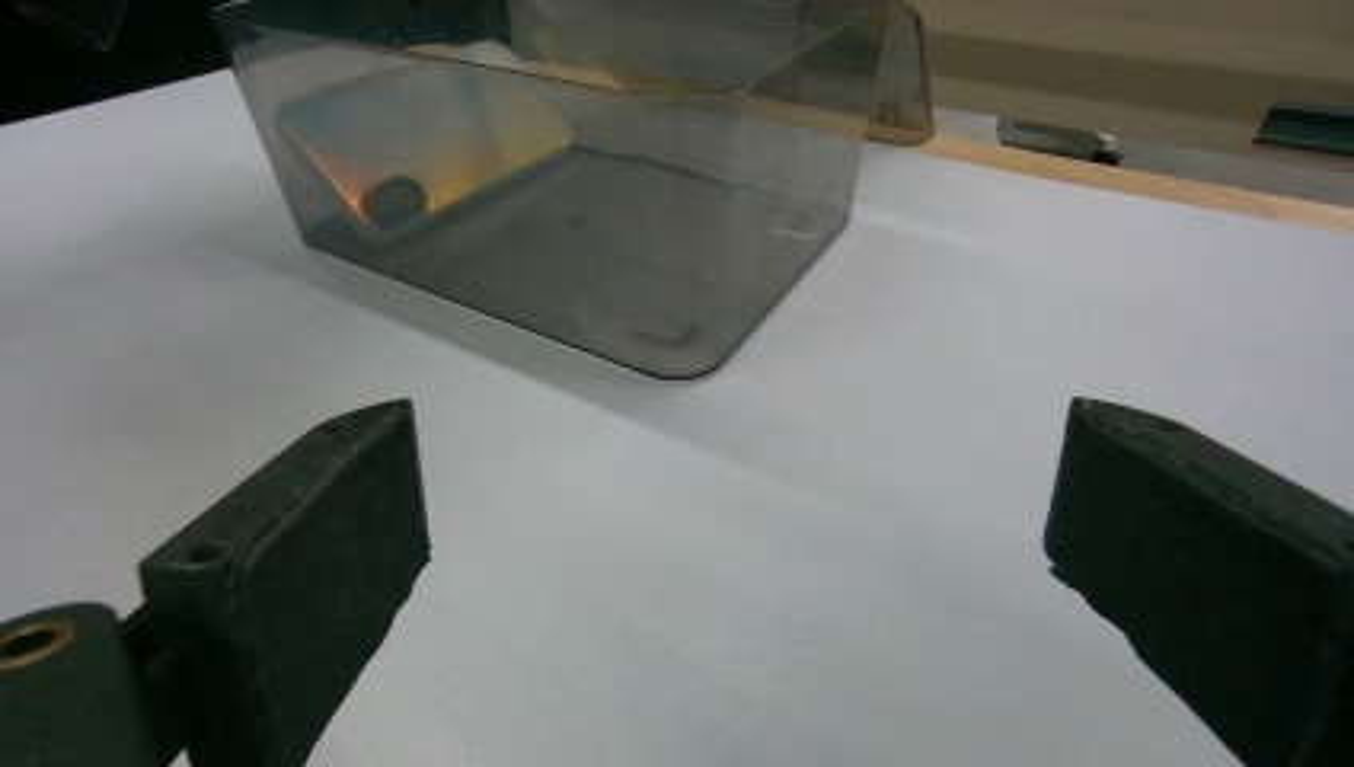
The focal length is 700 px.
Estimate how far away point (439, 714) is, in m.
0.155
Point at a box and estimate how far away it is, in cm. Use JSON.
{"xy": [576, 161], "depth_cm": 20.7}
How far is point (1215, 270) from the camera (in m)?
0.301
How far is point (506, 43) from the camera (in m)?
0.393
